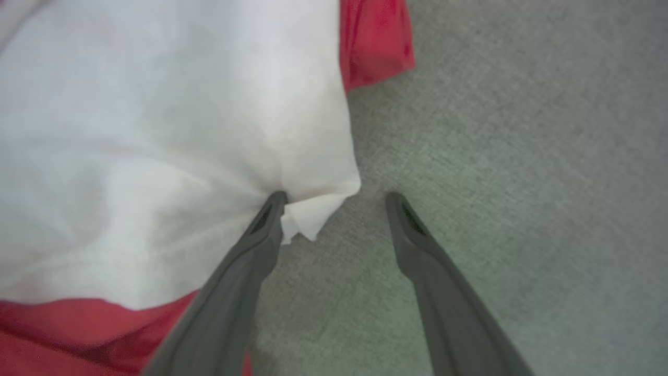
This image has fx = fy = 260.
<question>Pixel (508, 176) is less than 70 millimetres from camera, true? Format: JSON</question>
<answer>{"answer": false}</answer>
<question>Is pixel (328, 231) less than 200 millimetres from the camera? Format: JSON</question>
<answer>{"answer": true}</answer>
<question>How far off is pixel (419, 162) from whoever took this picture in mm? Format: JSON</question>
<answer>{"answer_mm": 90}</answer>
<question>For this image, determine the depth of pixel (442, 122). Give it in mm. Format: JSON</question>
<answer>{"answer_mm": 87}</answer>
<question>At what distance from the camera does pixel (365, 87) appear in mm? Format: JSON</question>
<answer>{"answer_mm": 82}</answer>
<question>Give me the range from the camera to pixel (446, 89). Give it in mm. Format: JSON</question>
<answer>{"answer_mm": 84}</answer>
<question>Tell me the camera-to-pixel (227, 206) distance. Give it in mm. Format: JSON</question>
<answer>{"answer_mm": 93}</answer>
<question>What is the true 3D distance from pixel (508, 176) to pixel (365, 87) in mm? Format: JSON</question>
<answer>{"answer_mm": 64}</answer>
